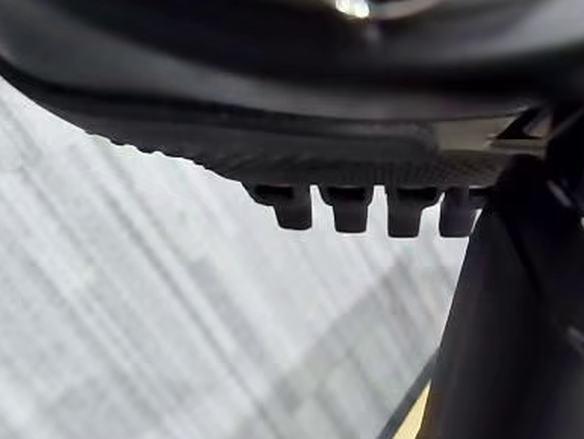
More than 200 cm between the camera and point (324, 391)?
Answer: No.
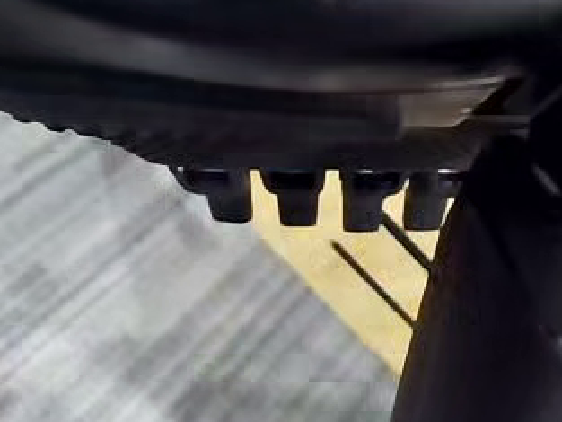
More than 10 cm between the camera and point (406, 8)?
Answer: No.
